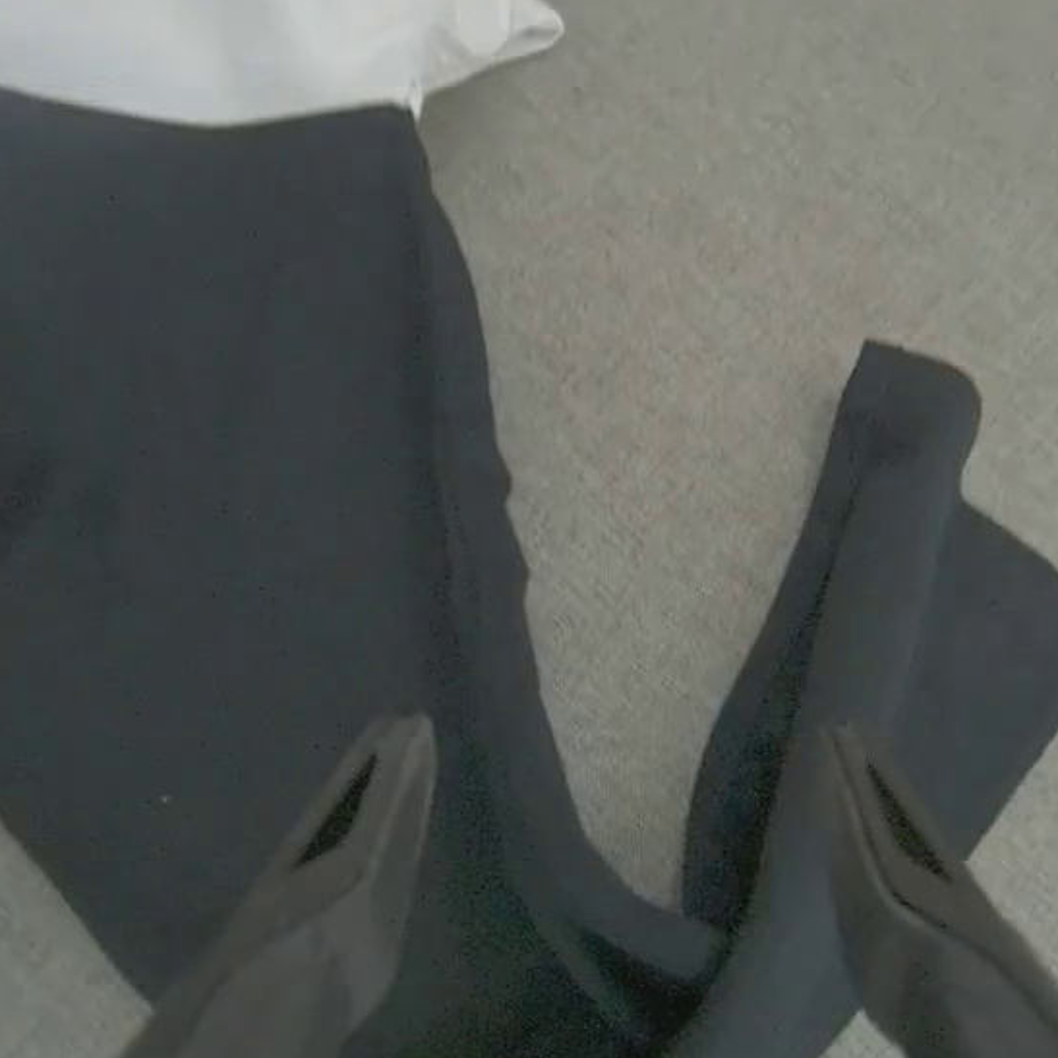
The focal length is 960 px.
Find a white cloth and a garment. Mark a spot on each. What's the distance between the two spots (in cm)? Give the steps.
White cloth: at (184, 43), depth ≈ 18.4 cm
Garment: at (89, 327), depth ≈ 18.7 cm
Offset in the image plane ≈ 5.8 cm
Depth offset = 18.7 - 18.4 = 0.3 cm
Total distance = sqrt(offset in the image plane^2 + depth offset^2) = sqrt(5.8^2 + 0.3^2) = 5.8 cm
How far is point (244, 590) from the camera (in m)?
0.189
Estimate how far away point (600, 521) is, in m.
0.210
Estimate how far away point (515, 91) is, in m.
0.237
